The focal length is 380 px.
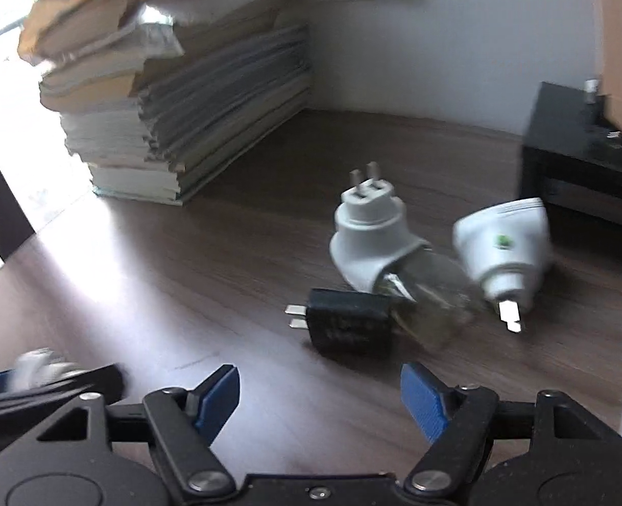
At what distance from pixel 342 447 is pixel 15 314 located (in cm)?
37.0

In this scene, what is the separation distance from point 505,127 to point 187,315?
40.9 centimetres

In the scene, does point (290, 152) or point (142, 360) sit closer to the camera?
point (142, 360)

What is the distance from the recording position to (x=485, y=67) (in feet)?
1.244

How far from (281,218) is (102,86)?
0.230 metres

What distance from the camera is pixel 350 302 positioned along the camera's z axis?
19.8 centimetres

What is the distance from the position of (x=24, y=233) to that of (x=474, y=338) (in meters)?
0.715

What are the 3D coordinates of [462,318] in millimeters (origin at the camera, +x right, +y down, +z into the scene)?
(92, 39, 216)

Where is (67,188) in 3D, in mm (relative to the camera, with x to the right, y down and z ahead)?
(-434, -122, 576)

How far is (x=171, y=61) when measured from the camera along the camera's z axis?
322 millimetres

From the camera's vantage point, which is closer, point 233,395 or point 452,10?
point 233,395

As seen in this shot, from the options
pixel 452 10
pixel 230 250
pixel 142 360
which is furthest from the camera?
pixel 452 10

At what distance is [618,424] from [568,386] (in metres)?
0.039

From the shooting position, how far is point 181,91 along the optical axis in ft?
1.131

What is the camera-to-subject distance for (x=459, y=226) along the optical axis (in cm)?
22.8

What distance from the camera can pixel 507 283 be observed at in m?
0.191

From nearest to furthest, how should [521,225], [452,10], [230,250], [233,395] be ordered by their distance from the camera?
1. [233,395]
2. [521,225]
3. [230,250]
4. [452,10]

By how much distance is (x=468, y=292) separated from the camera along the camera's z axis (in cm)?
21.2

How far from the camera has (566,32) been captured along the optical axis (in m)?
0.293

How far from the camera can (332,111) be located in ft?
1.730

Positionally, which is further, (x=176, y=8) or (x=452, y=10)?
(x=452, y=10)

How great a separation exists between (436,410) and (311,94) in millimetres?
549

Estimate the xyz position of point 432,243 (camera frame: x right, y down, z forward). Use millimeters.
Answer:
(89, -8, 273)
